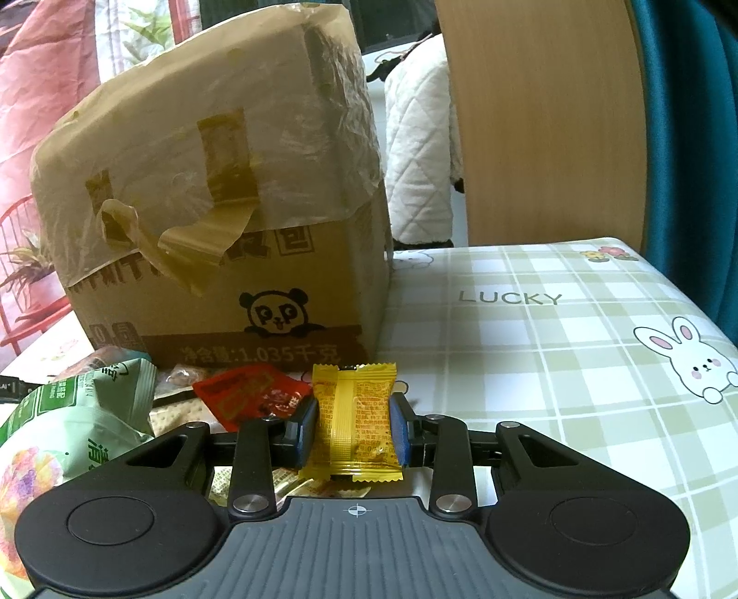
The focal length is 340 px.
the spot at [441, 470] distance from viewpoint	7cm
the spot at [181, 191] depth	18cm
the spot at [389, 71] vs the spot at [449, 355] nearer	The spot at [449, 355]
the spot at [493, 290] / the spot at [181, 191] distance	26cm
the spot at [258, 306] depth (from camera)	21cm
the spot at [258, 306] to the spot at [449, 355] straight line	13cm
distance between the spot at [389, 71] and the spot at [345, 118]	90cm
